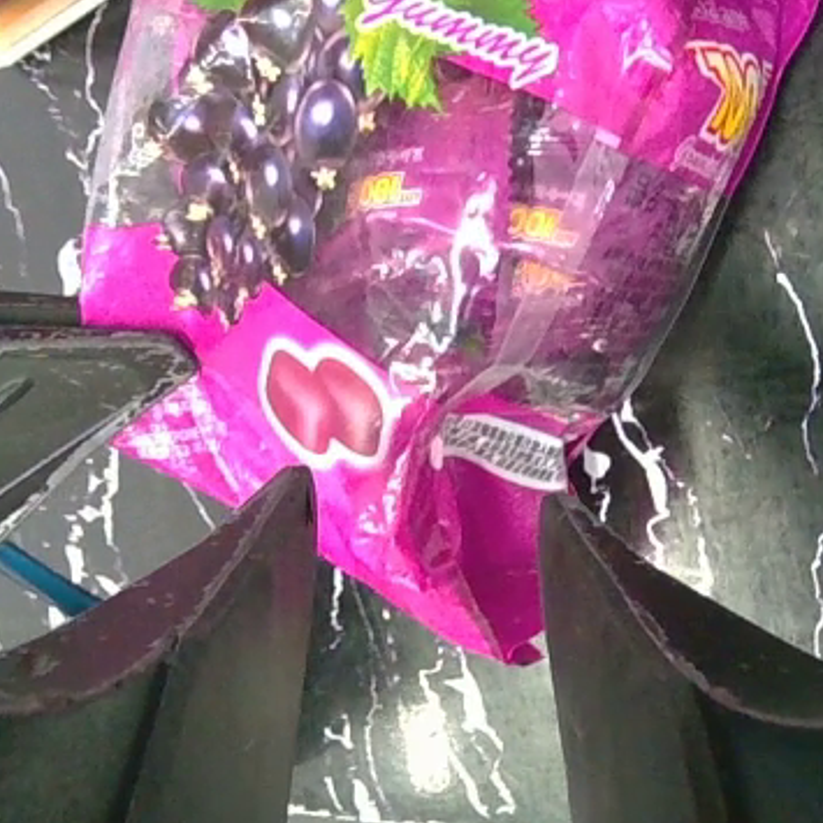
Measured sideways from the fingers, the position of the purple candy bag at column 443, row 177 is 4mm to the right.
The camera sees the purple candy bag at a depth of 151mm.
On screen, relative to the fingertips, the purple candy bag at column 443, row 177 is higher.
